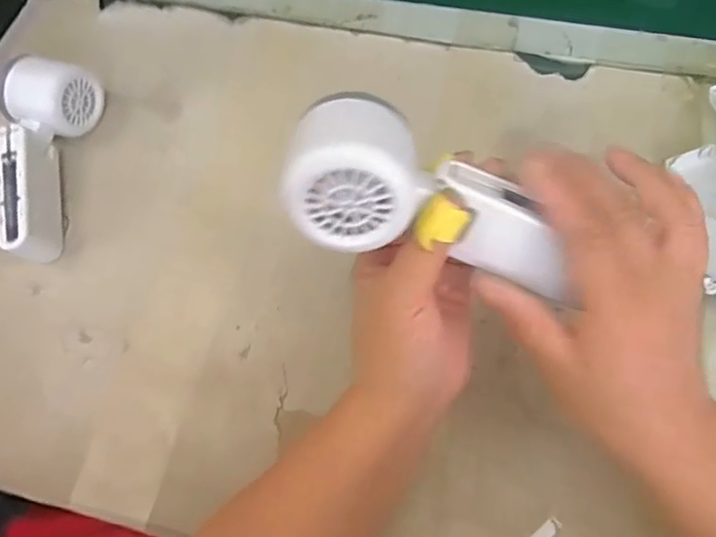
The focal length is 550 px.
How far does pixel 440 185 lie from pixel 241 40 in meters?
0.32

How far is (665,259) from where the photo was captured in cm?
23.2

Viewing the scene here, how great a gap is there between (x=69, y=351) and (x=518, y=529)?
32.3 cm

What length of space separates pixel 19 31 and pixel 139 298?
1.024ft

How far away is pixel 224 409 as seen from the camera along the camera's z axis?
1.295 ft

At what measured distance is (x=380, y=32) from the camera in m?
0.47

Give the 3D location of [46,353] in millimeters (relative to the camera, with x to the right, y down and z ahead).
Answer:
(-216, 57, 426)

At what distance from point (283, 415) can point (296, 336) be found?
0.171 ft

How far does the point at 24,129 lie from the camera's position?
0.45 m

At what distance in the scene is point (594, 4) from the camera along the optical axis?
658 mm

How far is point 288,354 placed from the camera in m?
0.40

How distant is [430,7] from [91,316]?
37.2 cm

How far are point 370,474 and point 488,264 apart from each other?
118mm

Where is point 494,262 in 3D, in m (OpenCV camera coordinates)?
(0.066, -0.003, 0.258)

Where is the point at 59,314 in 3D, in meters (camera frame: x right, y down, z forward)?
(-0.214, 0.031, 0.437)

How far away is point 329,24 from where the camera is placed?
0.48 m

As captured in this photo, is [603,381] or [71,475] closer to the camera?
[603,381]

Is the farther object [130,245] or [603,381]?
[130,245]

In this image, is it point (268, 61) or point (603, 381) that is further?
point (268, 61)

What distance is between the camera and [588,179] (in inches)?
9.25

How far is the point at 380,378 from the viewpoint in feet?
0.91

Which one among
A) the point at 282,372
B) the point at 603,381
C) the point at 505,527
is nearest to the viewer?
the point at 603,381

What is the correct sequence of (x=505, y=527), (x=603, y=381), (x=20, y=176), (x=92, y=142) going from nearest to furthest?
(x=603, y=381), (x=505, y=527), (x=20, y=176), (x=92, y=142)
